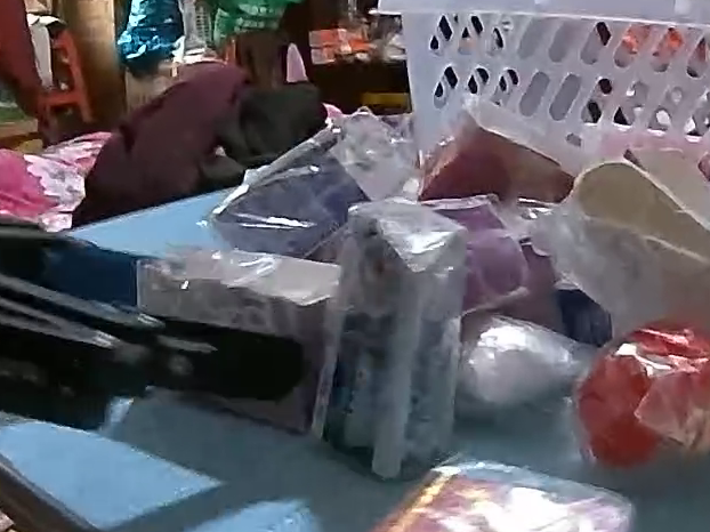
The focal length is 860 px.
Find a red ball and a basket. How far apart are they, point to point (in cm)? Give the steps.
Red ball: pixel (662, 389), depth ≈ 19.1 cm
Basket: pixel (592, 65), depth ≈ 34.2 cm
Difference across the image ≈ 13.6 cm
Depth difference = 34.2 - 19.1 = 15.1 cm
Straight-line distance = √(difference across the image² + depth difference²) = √(13.6² + 15.1²) = 20.3 cm
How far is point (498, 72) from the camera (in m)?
0.371
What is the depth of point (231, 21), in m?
3.024
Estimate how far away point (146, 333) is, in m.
0.194
